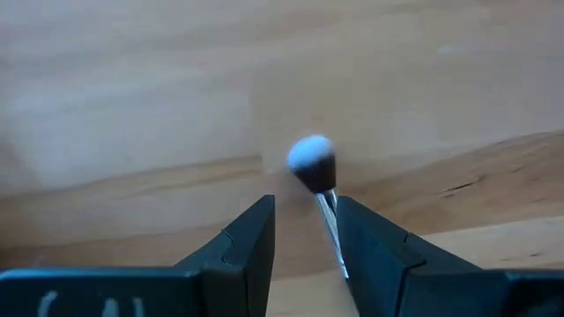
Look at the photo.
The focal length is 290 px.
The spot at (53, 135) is 0 centimeters above the work surface.
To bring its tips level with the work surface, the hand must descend 3 centimeters.
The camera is 14 centimeters above the work surface.
